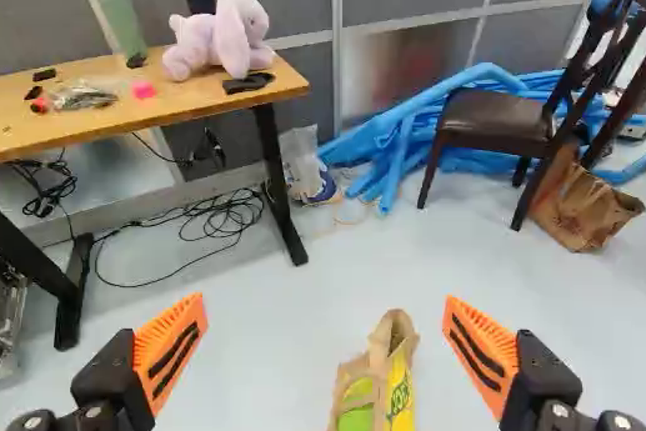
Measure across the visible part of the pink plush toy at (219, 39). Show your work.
Real size ≈ 28.3 cm
Edges: (164, 63), (268, 19)
Size in the image = sqrt((268 - 164)^2 + (63 - 19)^2) = 113 px
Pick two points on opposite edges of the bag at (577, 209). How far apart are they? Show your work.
Real size ≈ 28.9 cm
Edges: (554, 238), (602, 180)
Size in the image = sqrt((602 - 554)^2 + (238 - 180)^2) = 75 px
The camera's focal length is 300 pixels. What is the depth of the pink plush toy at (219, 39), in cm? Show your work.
Distance from the camera = focal length * real size / size in the image = 300 * 28.3 / 113 = 75.1 cm
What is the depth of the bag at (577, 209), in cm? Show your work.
Distance from the camera = focal length * real size / size in the image = 300 * 28.9 / 75 = 115.6 cm
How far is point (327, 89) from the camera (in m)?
1.43
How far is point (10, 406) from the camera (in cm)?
90.3
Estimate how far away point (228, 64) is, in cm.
71.4
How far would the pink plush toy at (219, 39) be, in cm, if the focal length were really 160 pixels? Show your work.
Distance from the camera = focal length * real size / size in the image = 160 * 28.3 / 113 = 40.1 cm
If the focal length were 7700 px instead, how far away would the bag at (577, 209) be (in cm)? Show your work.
Distance from the camera = focal length * real size / size in the image = 7700 * 28.9 / 75 = 2967.1 cm
